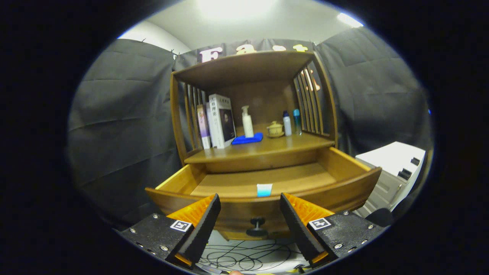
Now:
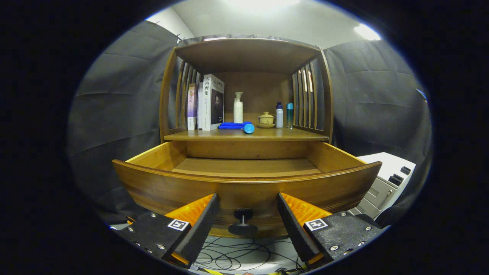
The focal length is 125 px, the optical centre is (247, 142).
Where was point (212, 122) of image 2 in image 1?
[225, 139]
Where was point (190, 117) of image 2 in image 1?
[204, 137]
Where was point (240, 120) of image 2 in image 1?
[251, 133]
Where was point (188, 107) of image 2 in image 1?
[200, 128]
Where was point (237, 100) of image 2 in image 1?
[245, 114]
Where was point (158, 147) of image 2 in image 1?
[181, 171]
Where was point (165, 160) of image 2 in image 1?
[188, 181]
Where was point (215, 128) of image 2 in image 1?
[229, 144]
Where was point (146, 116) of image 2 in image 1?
[161, 136]
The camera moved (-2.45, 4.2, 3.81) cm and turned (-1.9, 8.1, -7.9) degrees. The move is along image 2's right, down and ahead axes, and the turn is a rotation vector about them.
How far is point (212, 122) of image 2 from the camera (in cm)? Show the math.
In image 1: (225, 139)
Lens distortion: small
With the camera's turn undone = (225, 139) rotated by (1.9, -8.1, 7.9) degrees = (207, 130)
Shift in y = 130 - 122 = 8 px, too small to triangulate
Depth ≈ 48.8 cm
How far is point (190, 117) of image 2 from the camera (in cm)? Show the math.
In image 1: (204, 137)
Lens distortion: too large to triangulate
Depth ≈ 48.9 cm
